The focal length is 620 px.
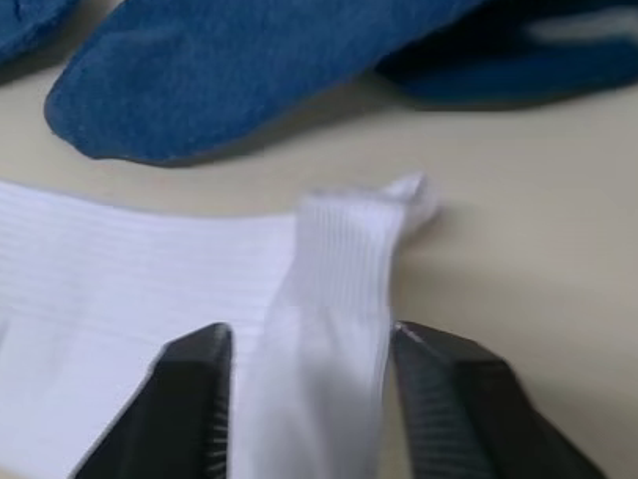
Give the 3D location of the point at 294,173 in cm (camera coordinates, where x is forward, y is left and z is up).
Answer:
(18.1, 0.8, 1.9)

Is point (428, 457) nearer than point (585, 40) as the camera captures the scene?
Yes

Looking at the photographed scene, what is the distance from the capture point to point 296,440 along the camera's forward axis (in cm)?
11.1

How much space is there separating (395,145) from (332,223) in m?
0.06

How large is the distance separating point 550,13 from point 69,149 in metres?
0.15

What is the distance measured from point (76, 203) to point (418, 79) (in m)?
0.11

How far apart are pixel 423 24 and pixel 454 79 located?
2.2 cm

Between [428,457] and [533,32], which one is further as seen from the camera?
[533,32]

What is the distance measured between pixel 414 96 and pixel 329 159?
0.03 m

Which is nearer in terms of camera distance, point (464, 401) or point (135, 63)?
point (464, 401)

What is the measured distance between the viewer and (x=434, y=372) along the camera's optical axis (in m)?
0.08

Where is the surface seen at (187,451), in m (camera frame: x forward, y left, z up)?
(0.061, 0.014, -0.022)

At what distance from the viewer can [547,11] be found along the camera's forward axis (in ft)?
0.57

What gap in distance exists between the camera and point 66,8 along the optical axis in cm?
21.8

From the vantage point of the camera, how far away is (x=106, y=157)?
19.8 centimetres

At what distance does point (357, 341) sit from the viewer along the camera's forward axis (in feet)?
0.38

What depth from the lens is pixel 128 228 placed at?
0.594 feet

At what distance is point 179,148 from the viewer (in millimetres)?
188

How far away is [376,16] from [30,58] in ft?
0.45

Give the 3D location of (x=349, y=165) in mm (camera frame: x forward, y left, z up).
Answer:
(178, -8, 21)

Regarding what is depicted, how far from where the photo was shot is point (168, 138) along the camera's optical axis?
0.620 feet
